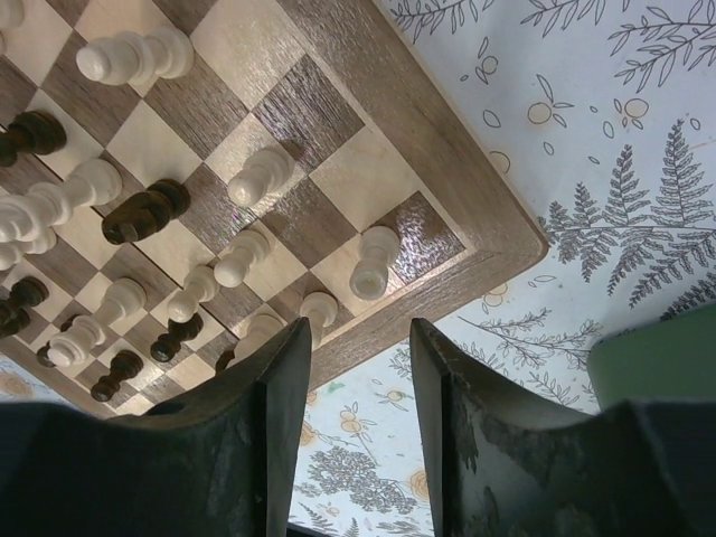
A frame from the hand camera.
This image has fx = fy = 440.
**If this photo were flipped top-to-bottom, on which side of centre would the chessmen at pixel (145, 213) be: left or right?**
left

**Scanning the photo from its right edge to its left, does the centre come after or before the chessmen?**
before

